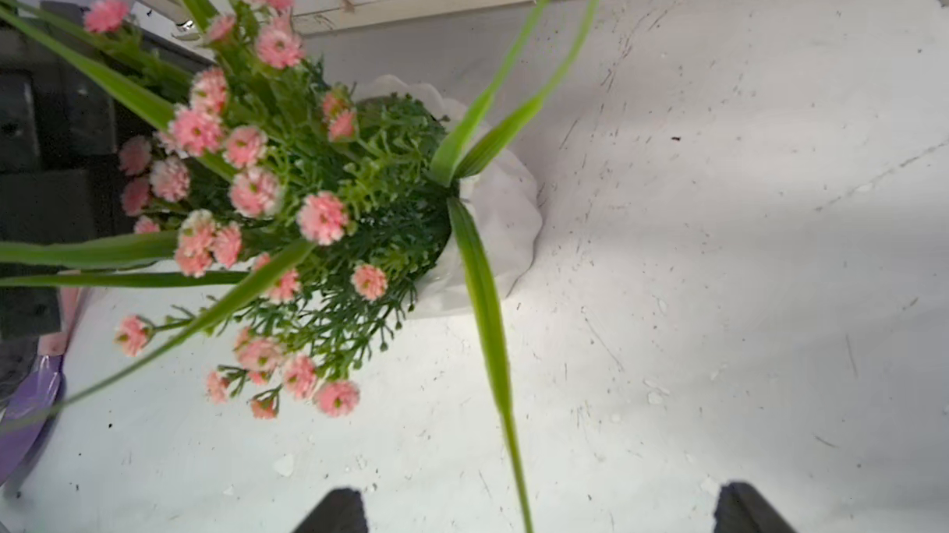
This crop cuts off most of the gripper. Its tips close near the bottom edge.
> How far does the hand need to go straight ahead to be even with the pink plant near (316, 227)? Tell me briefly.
4.5 cm ahead.
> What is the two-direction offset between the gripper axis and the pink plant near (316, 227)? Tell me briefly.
Move the gripper 5.1 cm left and 3.1 cm up.
